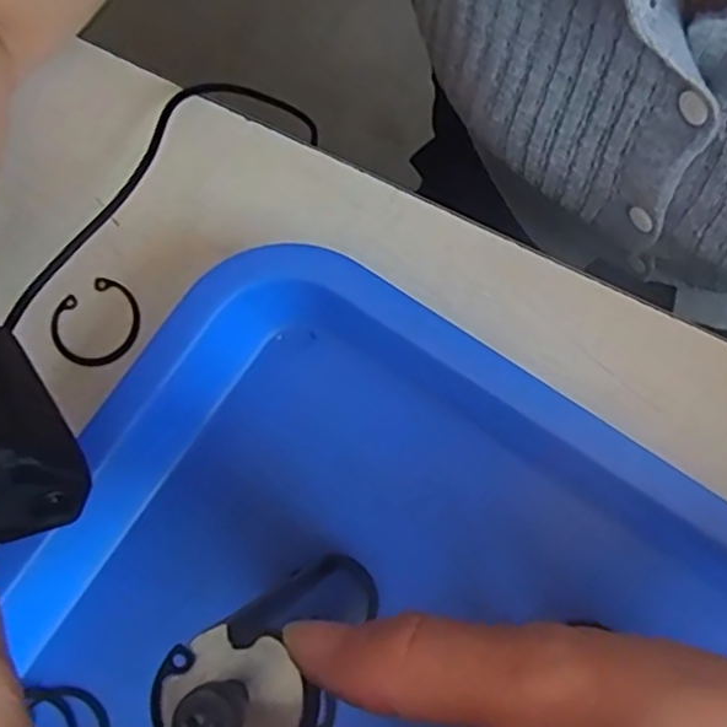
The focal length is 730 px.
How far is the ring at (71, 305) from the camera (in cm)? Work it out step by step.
Endpoints: (50, 323), (140, 323)
Real span ≈ 3.7 cm
Span in pixels = 140 - 50 = 90 px
Depth = focal length × real span / span in pixels = 730 × 3.7 / 90 = 30.0 cm
